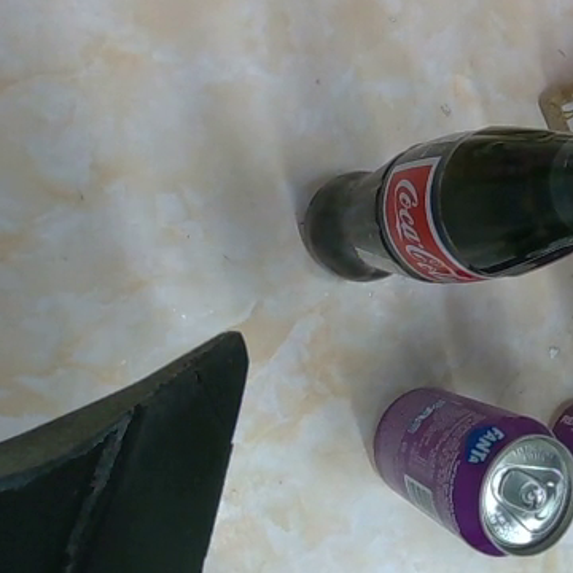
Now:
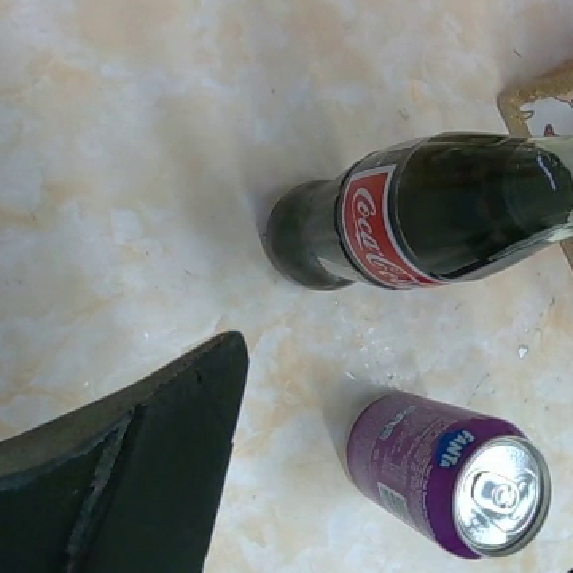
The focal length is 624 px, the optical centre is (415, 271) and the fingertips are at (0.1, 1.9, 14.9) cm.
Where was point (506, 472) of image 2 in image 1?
[534, 471]
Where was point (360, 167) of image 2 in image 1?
[403, 159]
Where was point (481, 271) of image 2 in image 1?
[520, 267]
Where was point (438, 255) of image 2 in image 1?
[478, 249]
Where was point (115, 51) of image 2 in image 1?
[166, 37]
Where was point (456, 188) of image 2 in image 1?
[500, 182]
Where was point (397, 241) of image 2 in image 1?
[438, 233]
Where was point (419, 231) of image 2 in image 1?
[460, 224]
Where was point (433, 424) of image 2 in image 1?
[463, 419]
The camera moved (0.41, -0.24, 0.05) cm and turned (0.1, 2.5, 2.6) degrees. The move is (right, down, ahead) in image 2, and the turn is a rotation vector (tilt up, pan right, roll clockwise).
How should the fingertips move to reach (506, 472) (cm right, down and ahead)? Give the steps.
Same point in image 1: (534, 471)
Lens distortion: small, but the parallax is too slight for a reliable depth
Depth by eye ~ 27.9 cm
Right of the camera = (x - centre x) * depth / focal length = (506 - 415) * 27.9 / 624 = 4.1 cm
Down from the camera = (y - centre y) * depth / focal length = (472 - 271) * 27.9 / 624 = 9.0 cm
Offset = (right, down, depth) - fingertips = (4.1, 9.0, 27.9) - (0.1, 1.9, 14.9) = (4.0, 7.1, 13.0) cm
Would the fingertips close on that exact spot? no
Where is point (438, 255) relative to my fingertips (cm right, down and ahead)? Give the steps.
Same point in image 1: (478, 249)
Lens distortion: small
Corrected for the turn = (478, 249) rotated by (-0.1, -2.5, -2.6) degrees = (450, 248)
Disparity in x = 450 - 438 = 12 px
Pixels from centre = 450 - 415 = 35 px
Depth = (focal length * move right - pixels from centre * move ahead) / disparity = (624 * 0.41 - 35 * 0.05) / 12 = (255.84 - 1.75) / 12 = 254.09 / 12 = 21.2 cm
Right of the camera = (x - centre x) * depth / focal length = (438 - 415) * 21.2 / 624 = 0.8 cm
Down from the camera = (y - centre y) * depth / focal length = (255 - 271) * 21.2 / 624 = -0.5 cm
Offset = (right, down, depth) - fingertips = (0.8, -0.5, 21.2) - (0.1, 1.9, 14.9) = (0.7, -2.4, 6.3) cm
Would the fingertips close on that exact spot? no
